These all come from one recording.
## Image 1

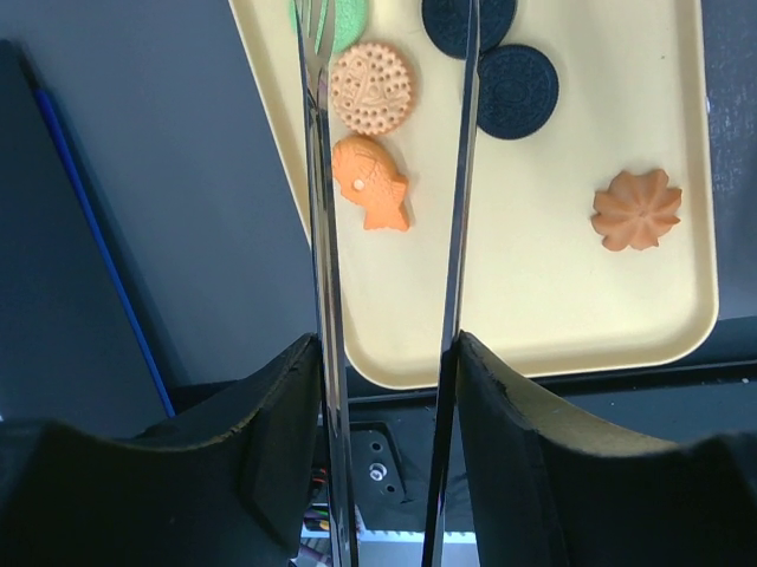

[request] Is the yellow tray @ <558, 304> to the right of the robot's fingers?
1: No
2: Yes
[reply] 2
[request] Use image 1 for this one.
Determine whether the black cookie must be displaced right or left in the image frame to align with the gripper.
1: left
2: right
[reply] 1
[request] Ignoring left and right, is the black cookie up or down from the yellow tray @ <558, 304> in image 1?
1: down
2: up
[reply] 2
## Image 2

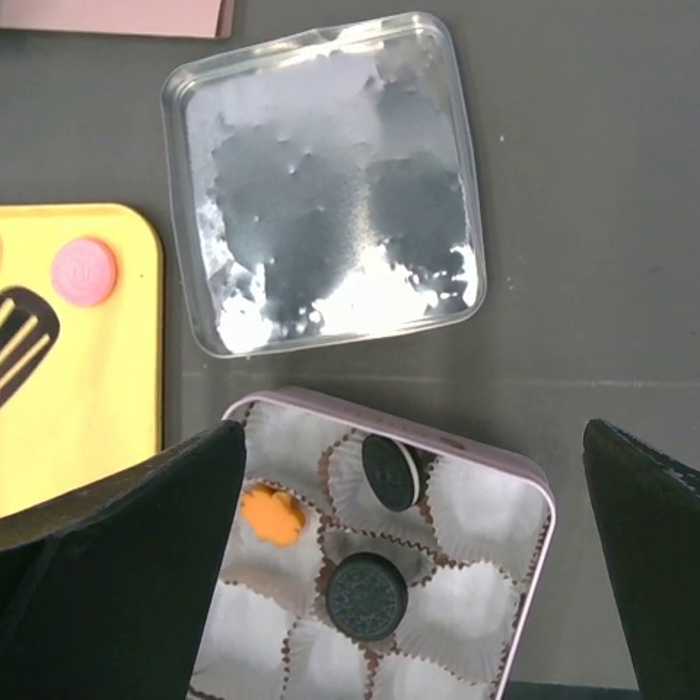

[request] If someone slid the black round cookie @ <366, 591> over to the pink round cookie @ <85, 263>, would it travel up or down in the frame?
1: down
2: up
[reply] 2
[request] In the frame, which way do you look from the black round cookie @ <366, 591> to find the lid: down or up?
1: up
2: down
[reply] 1
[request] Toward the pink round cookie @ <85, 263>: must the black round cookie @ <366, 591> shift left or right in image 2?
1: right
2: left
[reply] 2
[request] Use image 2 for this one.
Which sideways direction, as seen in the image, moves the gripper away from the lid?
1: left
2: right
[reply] 2
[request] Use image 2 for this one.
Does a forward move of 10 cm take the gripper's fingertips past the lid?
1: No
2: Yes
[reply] 1
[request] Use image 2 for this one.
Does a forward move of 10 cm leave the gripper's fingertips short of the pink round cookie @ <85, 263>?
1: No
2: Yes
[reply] 2
